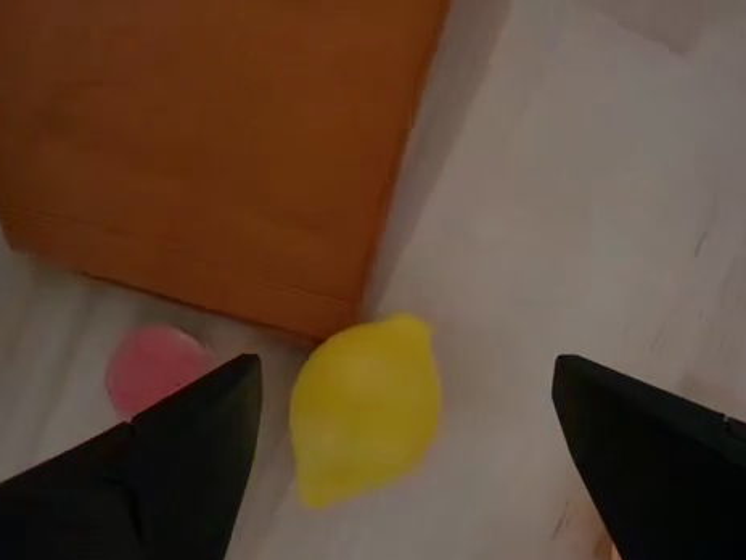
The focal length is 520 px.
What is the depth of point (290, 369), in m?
0.17
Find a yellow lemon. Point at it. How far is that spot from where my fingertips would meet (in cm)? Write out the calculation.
Where the fingertips would meet: at (411, 385), depth ≈ 11.0 cm
Yellow lemon: at (365, 409), depth ≈ 13.8 cm
Forward = object depth − fingertip depth = 13.8 − 11.0 = 2.8 cm
Right of the fingertips ≈ -1.0 cm
Down from the fingertips ≈ 1.1 cm
Total distance = √(forward² + right² + down²) = √(2.8² + (-1.0)² + 1.1²) = 3.2 cm
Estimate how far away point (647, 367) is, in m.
0.18
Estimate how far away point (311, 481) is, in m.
0.15
